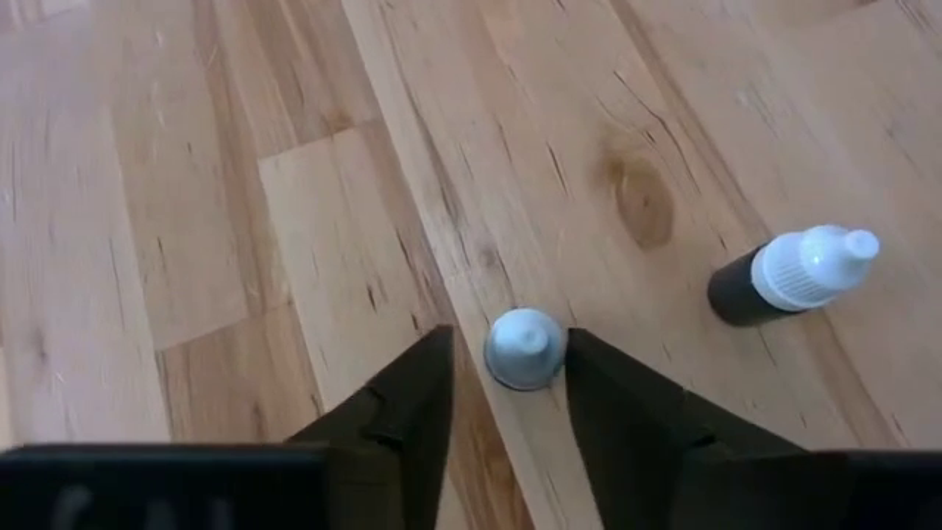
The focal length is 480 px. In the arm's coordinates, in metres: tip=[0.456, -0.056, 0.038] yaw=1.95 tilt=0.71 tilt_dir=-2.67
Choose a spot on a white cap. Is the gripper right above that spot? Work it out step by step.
White cap: pixel (524, 348)
Going straight down, the gripper lands at: (518, 351)
Error right in the image ~ 0.001 m
Error up in the image ~ -0.002 m
Image right, in the arm's axes = (cos(yaw), sin(yaw)) = (cos(1.95), sin(1.95)) = (-0.370, 0.929)
Image up, in the arm's axes = (-sin(yaw), cos(yaw)) = (-0.929, -0.370)
Move = error right * image right + error up * image up = 0.001 * (-0.370, 0.929) + (-0.002) * (-0.929, -0.370) = (0.001, 0.002) m
New position = tip + move = (0.456, -0.056) + (0.001, 0.002) = (0.457, -0.054) m
Length of the move = sqrt(0.001**2 + 0.002**2) = 0.002 m
Lined up (within 0.02 m)? 0.002 < 0.02, so yes
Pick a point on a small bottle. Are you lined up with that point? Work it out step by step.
Small bottle: pixel (792, 274)
Going straight down, the gripper lands at: (518, 351)
Error right in the image ~ 0.059 m
Error up in the image ~ 0.014 m
Image right, in the arm's axes = (cos(yaw), sin(yaw)) = (cos(1.95), sin(1.95)) = (-0.370, 0.929)
Image up, in the arm's axes = (-sin(yaw), cos(yaw)) = (-0.929, -0.370)
Move = error right * image right + error up * image up = 0.059 * (-0.370, 0.929) + 0.014 * (-0.929, -0.370) = (-0.035, 0.050) m
New position = tip + move = (0.456, -0.056) + (-0.035, 0.050) = (0.421, -0.006) m
Length of the move = sqrt((-0.035)**2 + 0.050**2) = 0.061 m
Lined up (within 0.02 m)? 0.061 >= 0.02, so no
